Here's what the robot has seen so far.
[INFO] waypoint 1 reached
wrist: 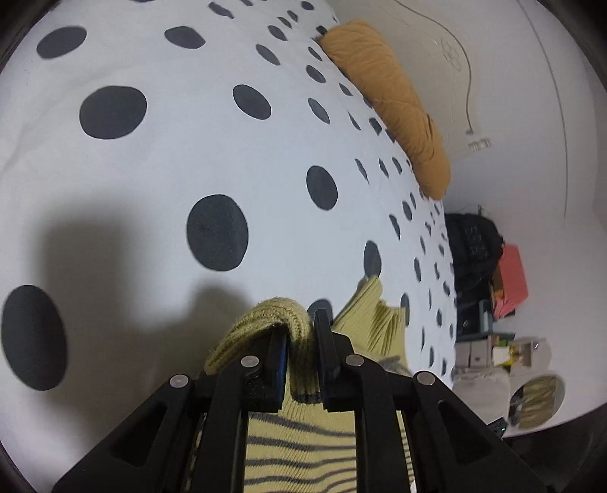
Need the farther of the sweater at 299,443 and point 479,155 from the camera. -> point 479,155
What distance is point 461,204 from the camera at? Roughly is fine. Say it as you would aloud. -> sixty-eight inches
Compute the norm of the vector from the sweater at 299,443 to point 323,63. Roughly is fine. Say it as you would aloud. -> thirty-two inches
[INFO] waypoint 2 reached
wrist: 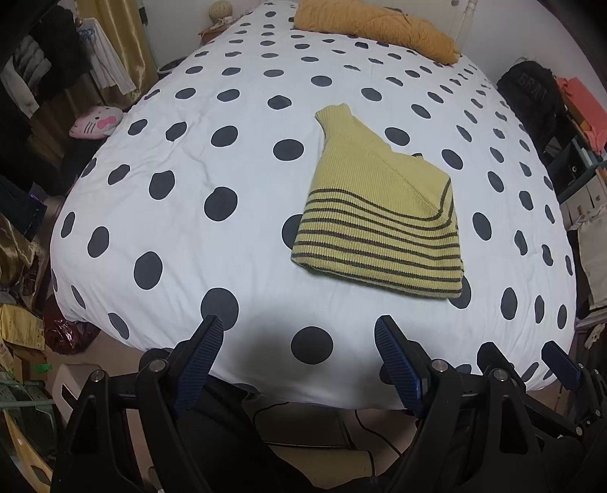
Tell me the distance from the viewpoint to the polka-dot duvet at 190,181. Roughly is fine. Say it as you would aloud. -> sixteen inches
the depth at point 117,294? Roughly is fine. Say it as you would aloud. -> thirteen inches
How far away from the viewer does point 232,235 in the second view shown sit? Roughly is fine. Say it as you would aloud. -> fourteen inches
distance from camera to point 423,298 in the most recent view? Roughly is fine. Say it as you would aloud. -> thirteen inches
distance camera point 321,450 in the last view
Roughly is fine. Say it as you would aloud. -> fourteen inches
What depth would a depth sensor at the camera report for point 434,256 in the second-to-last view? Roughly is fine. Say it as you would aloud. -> thirty-one inches
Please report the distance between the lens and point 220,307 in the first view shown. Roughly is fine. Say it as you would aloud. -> seven inches
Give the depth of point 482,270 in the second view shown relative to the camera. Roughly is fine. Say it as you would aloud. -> fourteen inches
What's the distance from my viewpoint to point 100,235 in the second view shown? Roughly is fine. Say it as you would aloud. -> thirteen inches
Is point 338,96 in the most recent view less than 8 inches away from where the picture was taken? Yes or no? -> no
